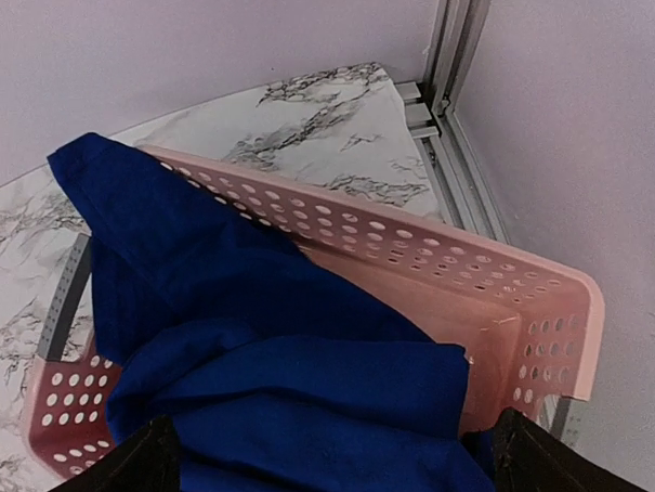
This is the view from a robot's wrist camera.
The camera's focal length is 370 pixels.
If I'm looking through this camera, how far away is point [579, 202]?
204 millimetres
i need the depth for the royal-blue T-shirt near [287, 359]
182 millimetres
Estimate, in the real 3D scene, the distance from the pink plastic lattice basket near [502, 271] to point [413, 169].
120 millimetres
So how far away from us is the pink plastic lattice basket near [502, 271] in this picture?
187 millimetres
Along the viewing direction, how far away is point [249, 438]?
162 millimetres
